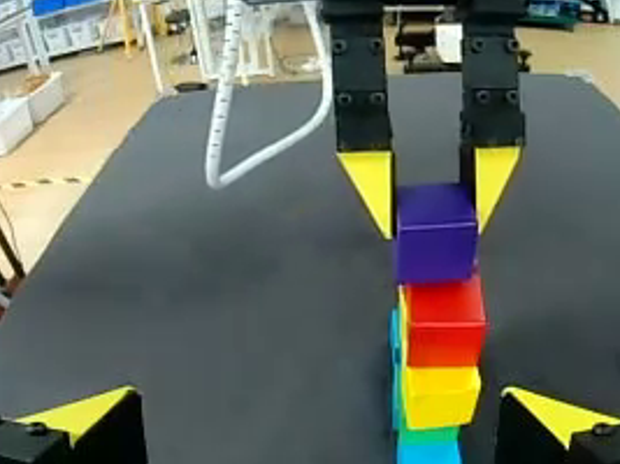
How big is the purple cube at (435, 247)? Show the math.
True size ≈ 3.8 cm
Endpoints: (435, 186), (435, 281)
Size in pixels = 281 − 186 = 95 px
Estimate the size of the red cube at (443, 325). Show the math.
True size ≈ 3.5 cm
Endpoints: (440, 284), (447, 368)
Size in pixels = √((447 − 440)² + (368 − 284)²) = 84 px
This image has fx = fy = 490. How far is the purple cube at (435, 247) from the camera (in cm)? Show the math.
Distance from the camera = focal length × true size / size in pixels = 490 × 3.8 / 95 = 19.6 cm
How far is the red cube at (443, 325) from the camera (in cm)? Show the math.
Distance from the camera = focal length × true size / size in pixels = 490 × 3.5 / 84 = 20.4 cm
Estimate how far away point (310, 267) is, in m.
0.392
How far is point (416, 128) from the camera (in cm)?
56.9
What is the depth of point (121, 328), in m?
0.350
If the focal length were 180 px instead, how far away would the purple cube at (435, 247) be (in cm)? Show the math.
Distance from the camera = focal length × true size / size in pixels = 180 × 3.8 / 95 = 7.2 cm
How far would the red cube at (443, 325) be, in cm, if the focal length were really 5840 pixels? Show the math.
Distance from the camera = focal length × true size / size in pixels = 5840 × 3.5 / 84 = 243.3 cm
